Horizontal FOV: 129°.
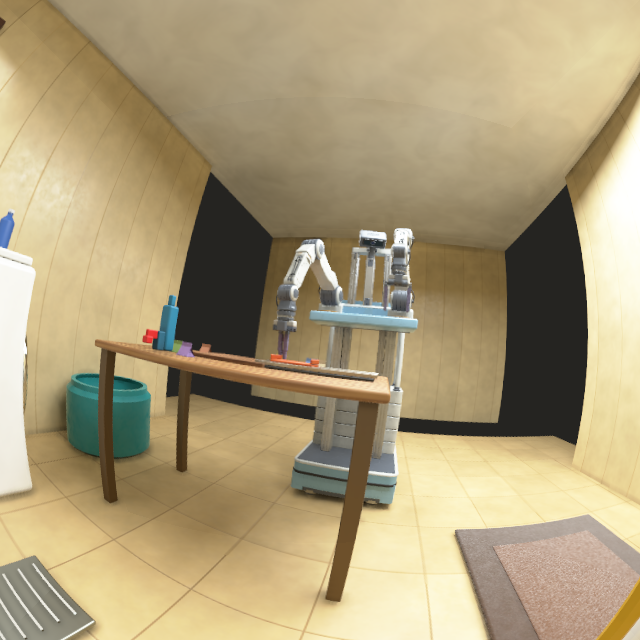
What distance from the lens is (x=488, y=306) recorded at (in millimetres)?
3728

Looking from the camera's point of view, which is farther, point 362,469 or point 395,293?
point 395,293

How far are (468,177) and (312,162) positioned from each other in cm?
159.0

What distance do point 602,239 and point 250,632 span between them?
2.98m

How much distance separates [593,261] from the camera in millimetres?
1526

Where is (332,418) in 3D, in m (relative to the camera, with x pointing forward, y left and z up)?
(1.559, -0.072, -0.564)

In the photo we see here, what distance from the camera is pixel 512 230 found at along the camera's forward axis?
10.160 ft

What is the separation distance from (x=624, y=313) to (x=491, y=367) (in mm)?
2583

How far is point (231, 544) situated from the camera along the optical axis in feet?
2.67

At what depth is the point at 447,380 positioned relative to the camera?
3.73 meters

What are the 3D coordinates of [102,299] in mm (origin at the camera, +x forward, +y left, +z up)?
(1635, 1576, 149)

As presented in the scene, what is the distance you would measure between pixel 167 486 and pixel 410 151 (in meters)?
3.05

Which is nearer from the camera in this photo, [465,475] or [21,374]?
[21,374]

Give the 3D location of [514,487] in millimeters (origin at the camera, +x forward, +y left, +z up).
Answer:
(1343, -1293, -1113)

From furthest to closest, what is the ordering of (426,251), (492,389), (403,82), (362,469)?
1. (426,251)
2. (492,389)
3. (403,82)
4. (362,469)

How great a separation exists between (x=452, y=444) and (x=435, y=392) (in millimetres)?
1347

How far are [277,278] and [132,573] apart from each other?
431.3cm

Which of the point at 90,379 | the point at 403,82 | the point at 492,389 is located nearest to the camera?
the point at 403,82

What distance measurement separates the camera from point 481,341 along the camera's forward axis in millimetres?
3688

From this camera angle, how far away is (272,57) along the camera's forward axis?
4.300ft

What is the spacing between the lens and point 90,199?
1380mm

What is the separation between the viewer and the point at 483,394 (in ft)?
11.71

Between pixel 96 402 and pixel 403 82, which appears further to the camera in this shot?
pixel 403 82
